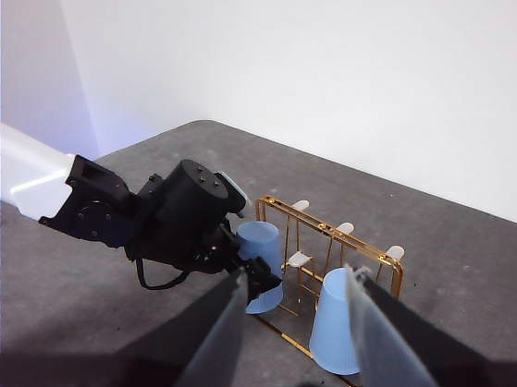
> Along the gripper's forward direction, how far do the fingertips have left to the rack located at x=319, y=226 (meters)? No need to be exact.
about 0.37 m
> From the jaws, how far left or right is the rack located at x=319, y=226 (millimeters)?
right 22 mm
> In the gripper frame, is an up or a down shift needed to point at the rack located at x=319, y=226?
down
